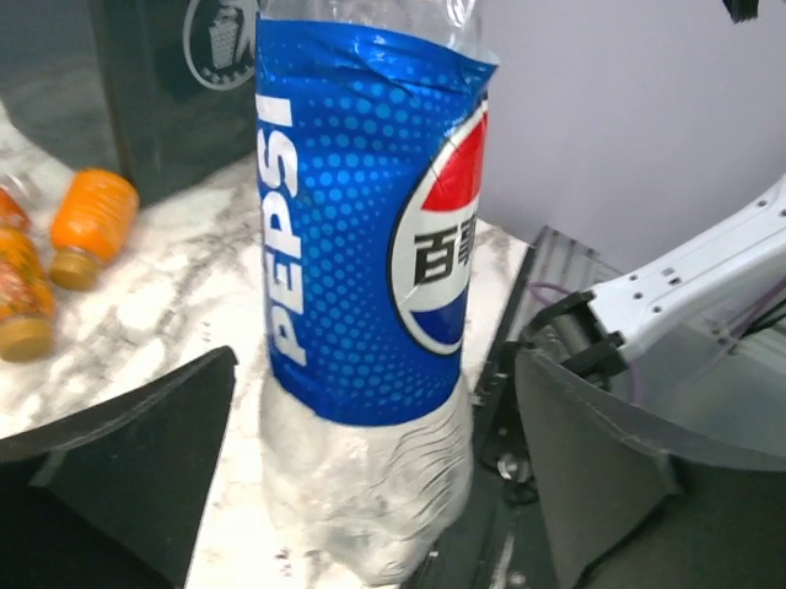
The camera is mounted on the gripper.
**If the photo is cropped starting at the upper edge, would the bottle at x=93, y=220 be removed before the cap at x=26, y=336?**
yes

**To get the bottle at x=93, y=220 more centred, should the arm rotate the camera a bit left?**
yes

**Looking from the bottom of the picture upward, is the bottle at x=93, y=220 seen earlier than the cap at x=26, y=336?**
no

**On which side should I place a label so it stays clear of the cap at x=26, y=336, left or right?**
right

